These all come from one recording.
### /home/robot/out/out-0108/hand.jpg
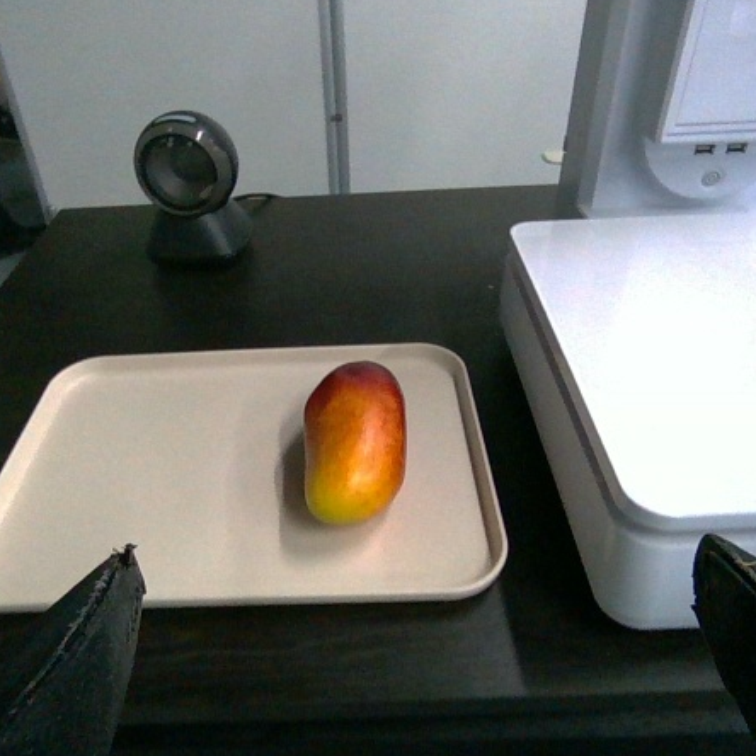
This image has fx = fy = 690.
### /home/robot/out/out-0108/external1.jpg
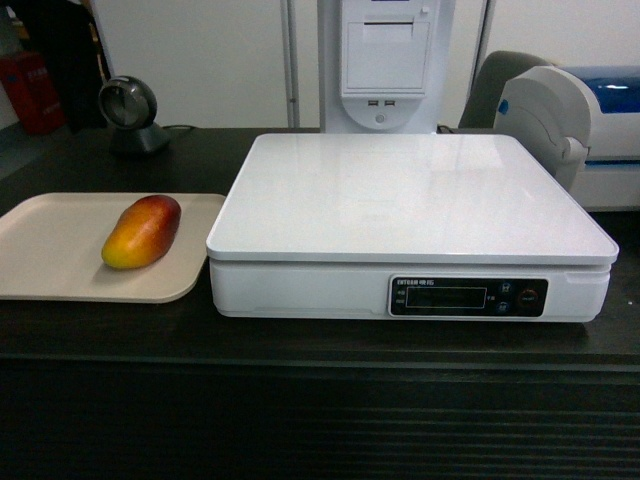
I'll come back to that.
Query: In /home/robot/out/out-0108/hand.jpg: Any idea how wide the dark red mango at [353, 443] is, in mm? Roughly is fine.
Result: 59
